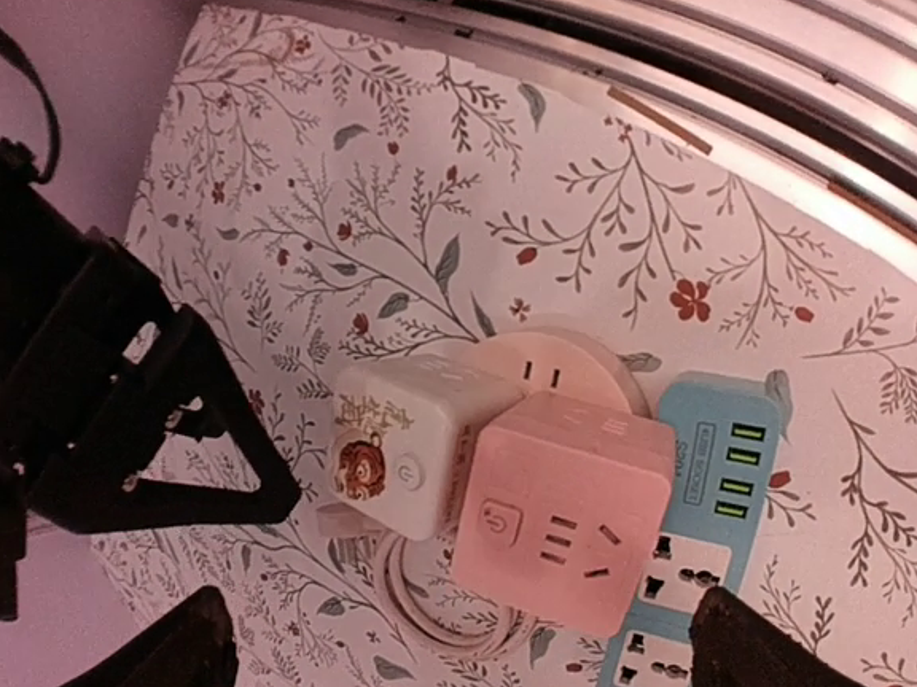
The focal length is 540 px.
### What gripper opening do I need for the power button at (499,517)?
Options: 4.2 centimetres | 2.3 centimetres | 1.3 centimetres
1.3 centimetres

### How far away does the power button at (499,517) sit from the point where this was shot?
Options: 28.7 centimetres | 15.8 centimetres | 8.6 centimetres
15.8 centimetres

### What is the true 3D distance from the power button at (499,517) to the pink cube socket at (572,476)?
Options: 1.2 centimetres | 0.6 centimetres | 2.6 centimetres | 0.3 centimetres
2.6 centimetres

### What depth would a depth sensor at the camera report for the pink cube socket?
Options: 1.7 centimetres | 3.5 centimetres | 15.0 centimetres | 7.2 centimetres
15.0 centimetres

